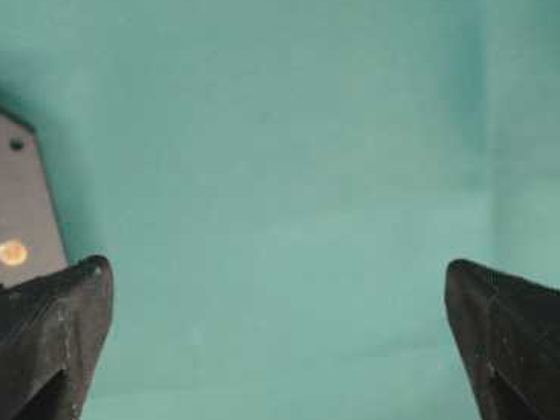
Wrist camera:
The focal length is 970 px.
nearer the camera, the spot at (421,325) or the spot at (39,337): The spot at (39,337)
nearer the camera, the spot at (247,198) or the spot at (510,357): The spot at (510,357)
dist the spot at (39,337) to the spot at (341,40): 27.7cm
the spot at (341,40) z distance from camera: 38.5cm
the spot at (103,239) depth: 40.8cm
the spot at (343,336) distance to camera: 44.2cm
true distance the spot at (510,357) to the spot at (421,325): 31.3cm
